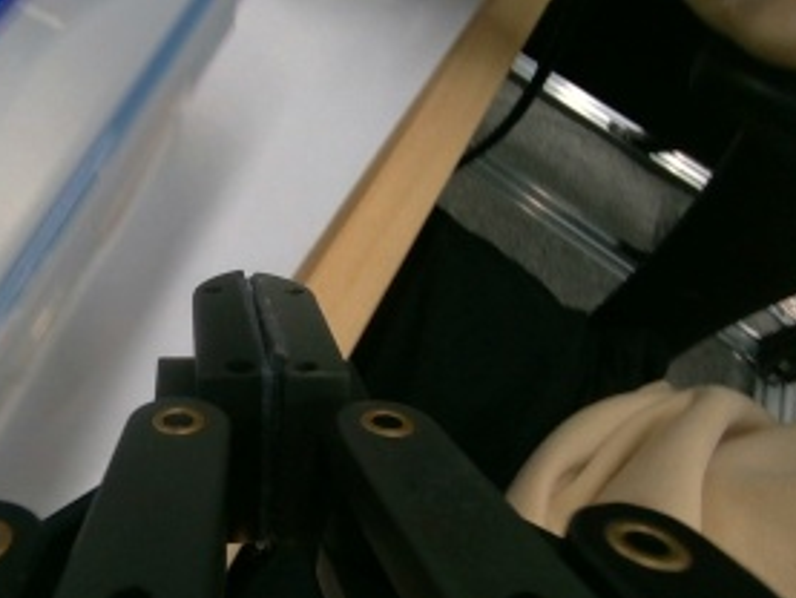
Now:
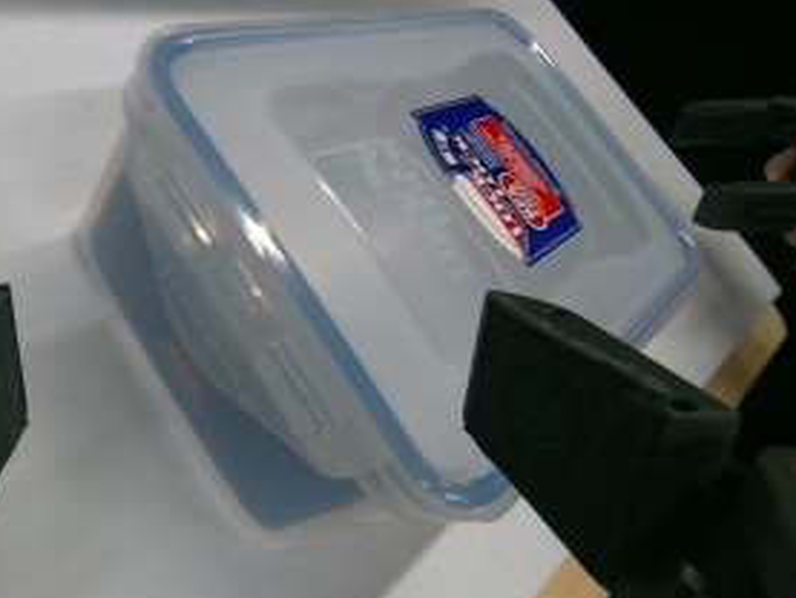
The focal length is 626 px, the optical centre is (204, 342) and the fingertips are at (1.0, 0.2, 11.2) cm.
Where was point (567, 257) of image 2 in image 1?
[15, 51]
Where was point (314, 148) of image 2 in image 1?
out of view
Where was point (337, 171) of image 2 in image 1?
out of view
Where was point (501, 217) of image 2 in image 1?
out of view
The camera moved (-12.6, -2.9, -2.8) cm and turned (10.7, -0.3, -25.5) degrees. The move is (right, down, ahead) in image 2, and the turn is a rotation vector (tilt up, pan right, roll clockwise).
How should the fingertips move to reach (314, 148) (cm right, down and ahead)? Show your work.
Match in image 1: out of view, so can't triangulate
Estimated depth ≈ 14.5 cm
Right of the camera = (x − centre x) × depth / focal length = (314 − 204) × 14.5 / 626 = 2.5 cm
Down from the camera = (y − centre y) × depth / focal length = (148 − 342) × 14.5 / 626 = -4.5 cm
From the fingertips = (right, down, depth) − fingertips = (2.5, -4.5, 14.5) − (1.0, 0.2, 11.2) = (1.5, -4.7, 3.3) cm
Between the fingers? no
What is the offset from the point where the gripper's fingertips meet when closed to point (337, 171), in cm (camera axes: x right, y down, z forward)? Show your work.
Match in image 1: out of view, so can't triangulate
Estimated depth ≈ 14.5 cm
Right of the camera = (x − centre x) × depth / focal length = (337 − 204) × 14.5 / 626 = 3.1 cm
Down from the camera = (y − centre y) × depth / focal length = (171 − 342) × 14.5 / 626 = -4.0 cm
From the fingertips = (right, down, depth) − fingertips = (3.1, -4.0, 14.5) − (1.0, 0.2, 11.2) = (2.1, -4.2, 3.3) cm
Between the fingers? no
